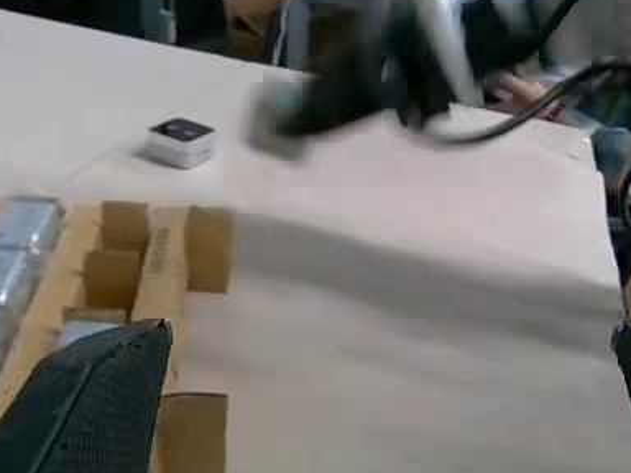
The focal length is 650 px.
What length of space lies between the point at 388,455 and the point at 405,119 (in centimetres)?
17.5

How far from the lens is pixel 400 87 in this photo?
0.328 m

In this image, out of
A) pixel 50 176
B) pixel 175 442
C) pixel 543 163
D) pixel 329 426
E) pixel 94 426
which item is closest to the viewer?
pixel 94 426

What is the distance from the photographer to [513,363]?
13.29 inches

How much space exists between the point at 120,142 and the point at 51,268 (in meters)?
0.252

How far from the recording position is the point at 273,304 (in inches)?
14.07

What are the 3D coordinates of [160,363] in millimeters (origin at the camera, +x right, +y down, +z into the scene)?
(-24, 20, 98)

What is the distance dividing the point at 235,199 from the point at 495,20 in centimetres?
21.8

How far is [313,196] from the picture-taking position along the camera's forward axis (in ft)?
1.570

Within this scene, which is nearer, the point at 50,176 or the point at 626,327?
the point at 626,327

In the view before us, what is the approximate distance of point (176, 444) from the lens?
233mm

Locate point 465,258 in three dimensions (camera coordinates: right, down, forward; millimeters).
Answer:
(100, 15, 426)

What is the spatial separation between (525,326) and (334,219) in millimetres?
150

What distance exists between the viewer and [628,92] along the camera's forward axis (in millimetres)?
315

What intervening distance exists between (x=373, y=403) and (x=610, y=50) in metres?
0.200

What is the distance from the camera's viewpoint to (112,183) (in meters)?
0.464

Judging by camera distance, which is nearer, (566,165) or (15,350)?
(15,350)

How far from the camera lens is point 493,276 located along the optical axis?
41.2 cm

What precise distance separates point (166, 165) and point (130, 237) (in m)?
0.175

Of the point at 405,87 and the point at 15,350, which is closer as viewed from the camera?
the point at 15,350

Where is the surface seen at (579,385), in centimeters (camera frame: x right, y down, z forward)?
(13.8, 7.8, 32.8)

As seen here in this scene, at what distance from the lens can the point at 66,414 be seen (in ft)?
0.218

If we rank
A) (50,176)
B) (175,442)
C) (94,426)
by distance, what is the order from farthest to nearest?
(50,176)
(175,442)
(94,426)
